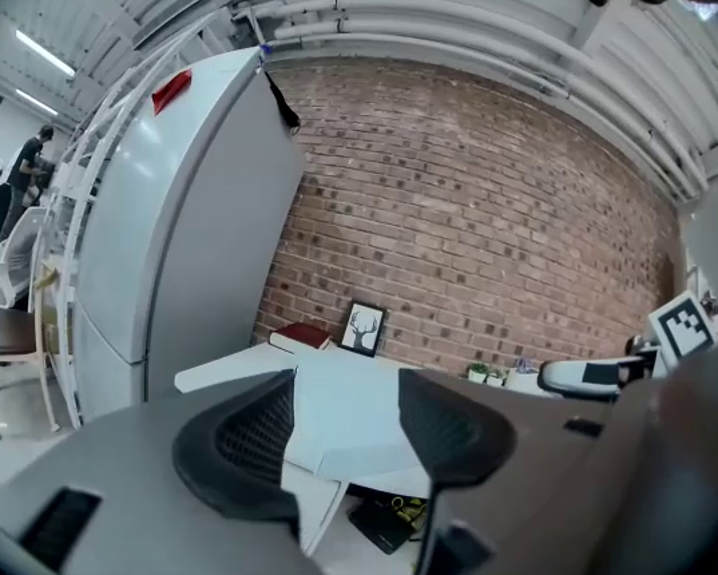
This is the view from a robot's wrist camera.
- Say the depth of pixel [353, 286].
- The camera is 86.4 centimeters from pixel [353, 286].
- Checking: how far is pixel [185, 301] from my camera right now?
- About 43.2 centimeters from the camera.
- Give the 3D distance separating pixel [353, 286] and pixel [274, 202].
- The distance is about 47.3 centimeters.
